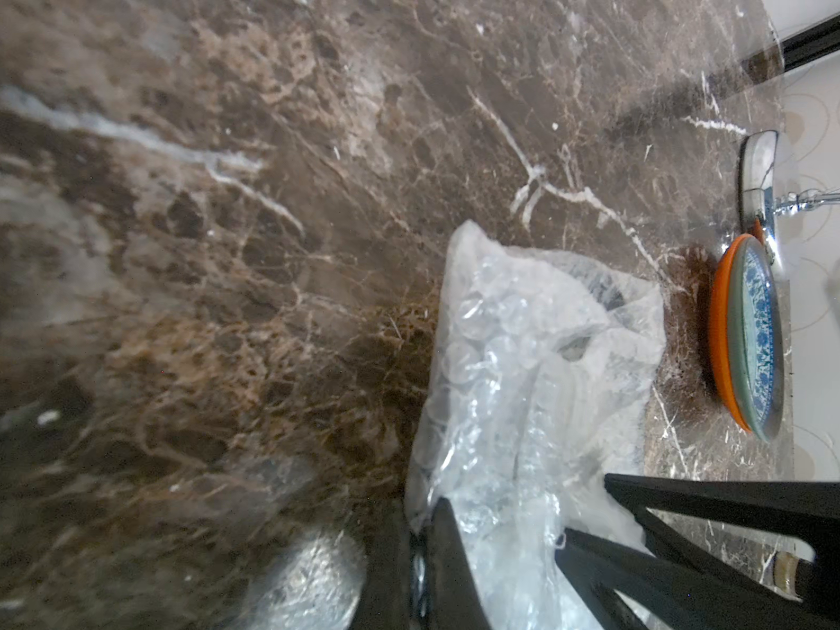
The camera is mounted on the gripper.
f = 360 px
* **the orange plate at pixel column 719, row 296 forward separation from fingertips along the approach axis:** 0.17 m
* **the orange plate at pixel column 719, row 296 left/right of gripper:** Right
